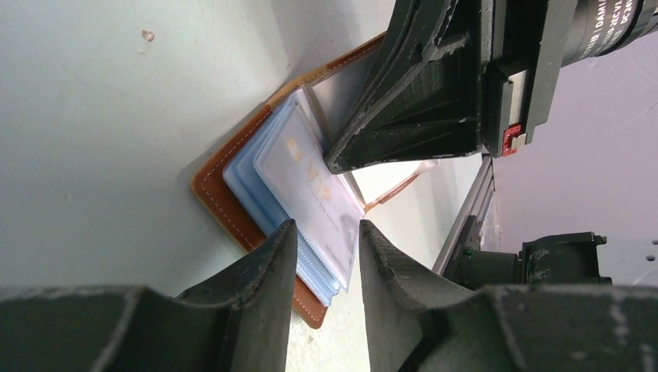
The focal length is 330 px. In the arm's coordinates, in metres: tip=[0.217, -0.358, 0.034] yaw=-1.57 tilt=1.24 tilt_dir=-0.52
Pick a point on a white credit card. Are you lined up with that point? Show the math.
White credit card: pixel (313, 198)
Where the gripper would land, going straight down: (279, 226)
Gap right in the image: about 0.012 m
Gap up in the image: about 0.014 m
Image right, in the arm's axes = (cos(yaw), sin(yaw)) = (cos(-1.57), sin(-1.57)) = (0.001, -1.000)
Image up, in the arm's axes = (-sin(yaw), cos(yaw)) = (1.000, 0.001)
Move = gap right * image right + gap up * image up = 0.012 * (0.001, -1.000) + 0.014 * (1.000, 0.001) = (0.014, -0.012) m
Target = tip + move = (0.217, -0.358) + (0.014, -0.012) = (0.231, -0.370) m
Distance to move = sqrt(0.014^2 + (-0.012)^2) = 0.018 m
Lined up (within 0.02 m)? 0.018 < 0.02, so yes
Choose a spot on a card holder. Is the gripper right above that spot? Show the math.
Card holder: pixel (211, 189)
Where the gripper would land, going straight down: (279, 226)
Gap right in the image: about -0.043 m
Gap up in the image: about 0.015 m
Image right, in the arm's axes = (cos(yaw), sin(yaw)) = (cos(-1.57), sin(-1.57)) = (0.001, -1.000)
Image up, in the arm's axes = (-sin(yaw), cos(yaw)) = (1.000, 0.001)
Move = gap right * image right + gap up * image up = -0.043 * (0.001, -1.000) + 0.015 * (1.000, 0.001) = (0.015, 0.043) m
Target = tip + move = (0.217, -0.358) + (0.015, 0.043) = (0.232, -0.315) m
Distance to move = sqrt(0.015^2 + 0.043^2) = 0.046 m
Lined up (within 0.02 m)? 0.046 >= 0.02, so no
